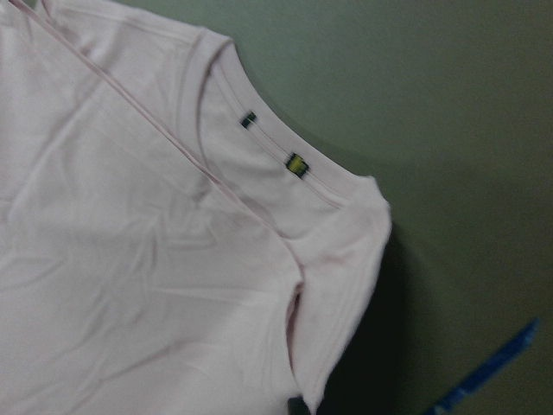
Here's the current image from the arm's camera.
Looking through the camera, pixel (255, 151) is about 29.9 cm away.
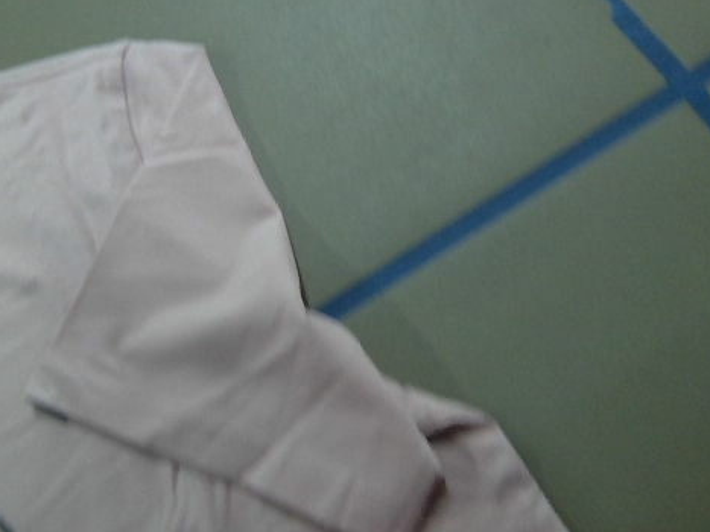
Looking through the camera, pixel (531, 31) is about 32.2 cm away.
